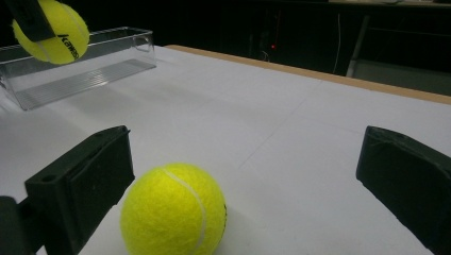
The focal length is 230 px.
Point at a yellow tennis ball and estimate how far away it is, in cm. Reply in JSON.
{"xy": [174, 209], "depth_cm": 12.0}
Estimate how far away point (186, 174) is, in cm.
13.6
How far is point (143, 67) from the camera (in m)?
0.47
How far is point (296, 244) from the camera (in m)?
0.16
